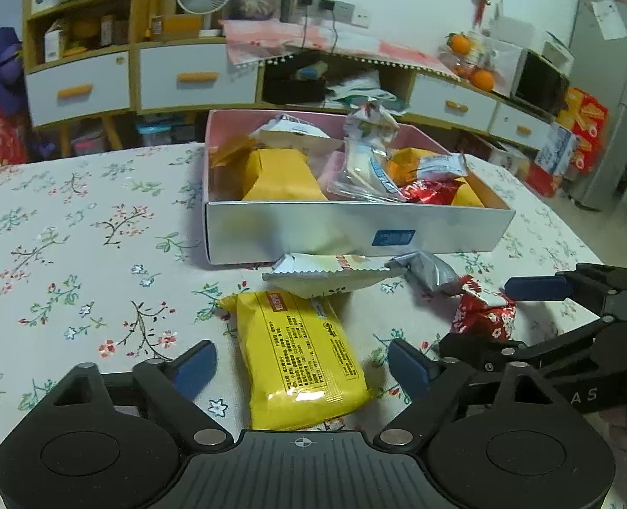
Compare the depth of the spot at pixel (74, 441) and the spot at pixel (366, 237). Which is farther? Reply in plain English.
I'd go with the spot at pixel (366, 237).

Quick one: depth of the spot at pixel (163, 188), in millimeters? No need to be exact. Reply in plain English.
Estimated at 260 millimeters.

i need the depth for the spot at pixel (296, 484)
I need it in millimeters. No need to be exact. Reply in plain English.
The depth is 45 millimeters.

